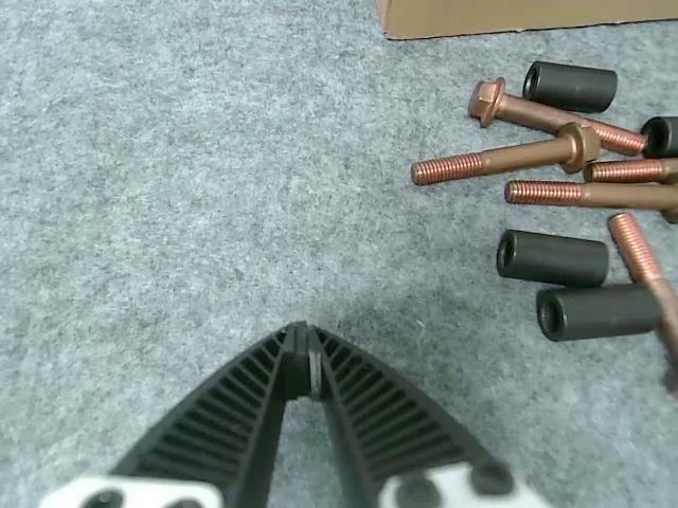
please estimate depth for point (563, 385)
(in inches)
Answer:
around 5.3in
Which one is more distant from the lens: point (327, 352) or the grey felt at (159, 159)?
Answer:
the grey felt at (159, 159)
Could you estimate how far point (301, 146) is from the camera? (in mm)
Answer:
around 149mm
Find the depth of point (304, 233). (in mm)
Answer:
around 143mm
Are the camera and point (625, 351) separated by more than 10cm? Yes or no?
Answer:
yes
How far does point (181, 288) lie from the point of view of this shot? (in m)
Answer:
around 0.132m
